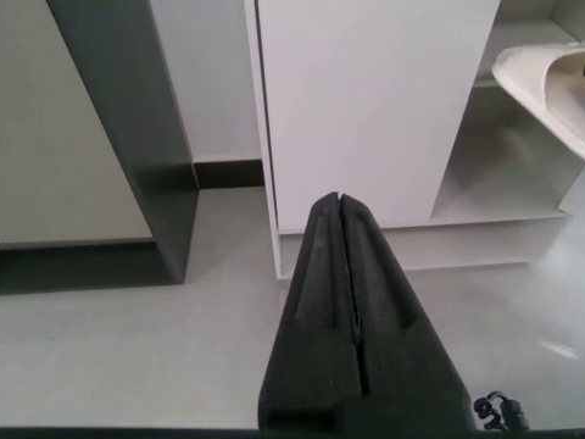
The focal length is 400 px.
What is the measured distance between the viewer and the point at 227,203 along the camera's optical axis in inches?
34.28

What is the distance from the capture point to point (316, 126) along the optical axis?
19.50 inches

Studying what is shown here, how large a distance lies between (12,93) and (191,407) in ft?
1.51

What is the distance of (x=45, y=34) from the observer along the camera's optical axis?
400mm

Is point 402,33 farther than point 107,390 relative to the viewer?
No

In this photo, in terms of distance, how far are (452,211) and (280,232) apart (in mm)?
280

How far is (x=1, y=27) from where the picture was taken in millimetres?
395

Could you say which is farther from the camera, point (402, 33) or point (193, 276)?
point (193, 276)

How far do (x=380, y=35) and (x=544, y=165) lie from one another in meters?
0.42

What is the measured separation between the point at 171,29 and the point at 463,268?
664 mm

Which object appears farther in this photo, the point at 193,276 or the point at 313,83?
the point at 193,276

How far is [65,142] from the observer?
0.49m

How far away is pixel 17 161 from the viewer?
507mm

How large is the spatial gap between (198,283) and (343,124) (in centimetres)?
40.6

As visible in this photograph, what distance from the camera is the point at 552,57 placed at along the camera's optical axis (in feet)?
1.21

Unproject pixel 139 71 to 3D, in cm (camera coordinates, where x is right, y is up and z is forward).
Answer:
(-21.7, 21.1, 57.3)

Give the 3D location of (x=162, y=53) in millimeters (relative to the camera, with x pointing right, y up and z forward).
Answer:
(-220, 283, 682)

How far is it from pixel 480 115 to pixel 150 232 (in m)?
0.63

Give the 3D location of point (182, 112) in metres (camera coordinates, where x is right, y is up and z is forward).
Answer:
(-0.210, 0.204, 0.766)

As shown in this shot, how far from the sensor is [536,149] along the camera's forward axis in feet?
2.22

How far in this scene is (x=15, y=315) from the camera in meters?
0.69
